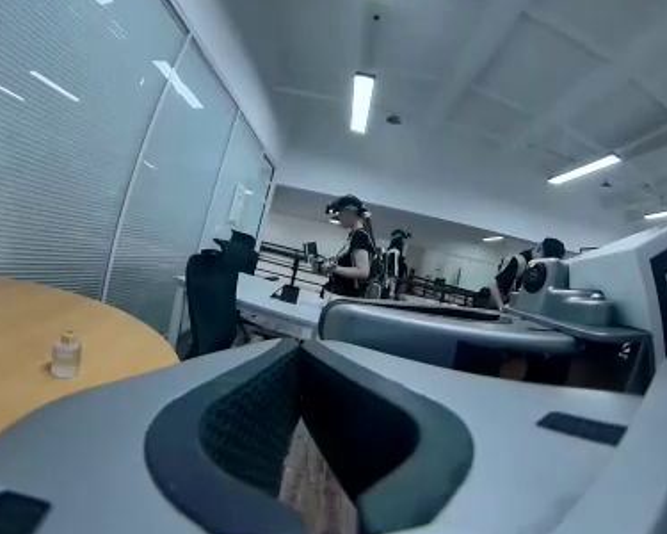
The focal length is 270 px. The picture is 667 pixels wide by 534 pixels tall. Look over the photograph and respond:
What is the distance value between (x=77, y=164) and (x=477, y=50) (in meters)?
3.752

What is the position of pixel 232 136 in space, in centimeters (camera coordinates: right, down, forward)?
(-100.2, -128.0, 232.2)

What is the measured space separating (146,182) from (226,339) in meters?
1.093

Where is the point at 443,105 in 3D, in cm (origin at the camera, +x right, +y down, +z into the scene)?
(167.5, -226.0, 335.1)

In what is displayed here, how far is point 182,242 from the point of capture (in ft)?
6.722

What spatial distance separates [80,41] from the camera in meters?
0.584

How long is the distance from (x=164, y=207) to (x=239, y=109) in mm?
1353

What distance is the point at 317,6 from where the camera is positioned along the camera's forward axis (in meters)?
1.940

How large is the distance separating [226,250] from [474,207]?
4.497 metres

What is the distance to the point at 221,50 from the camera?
5.200 ft

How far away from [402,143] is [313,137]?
154.6 cm

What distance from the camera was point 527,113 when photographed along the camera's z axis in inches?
123.87

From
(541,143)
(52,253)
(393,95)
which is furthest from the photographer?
(541,143)

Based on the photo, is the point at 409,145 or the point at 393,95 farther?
the point at 409,145

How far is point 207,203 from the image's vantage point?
227.6 cm

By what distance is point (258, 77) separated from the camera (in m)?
2.406

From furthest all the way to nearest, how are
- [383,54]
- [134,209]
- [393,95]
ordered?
[393,95] > [383,54] > [134,209]

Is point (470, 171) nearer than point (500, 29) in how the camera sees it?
No

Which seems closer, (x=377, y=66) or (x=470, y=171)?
(x=377, y=66)

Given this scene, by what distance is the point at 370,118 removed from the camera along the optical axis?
406.5cm

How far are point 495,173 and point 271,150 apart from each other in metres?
3.949

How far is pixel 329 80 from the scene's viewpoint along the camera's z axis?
3122 millimetres

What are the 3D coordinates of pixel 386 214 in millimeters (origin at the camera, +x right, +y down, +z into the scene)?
(964, -916, 4723)
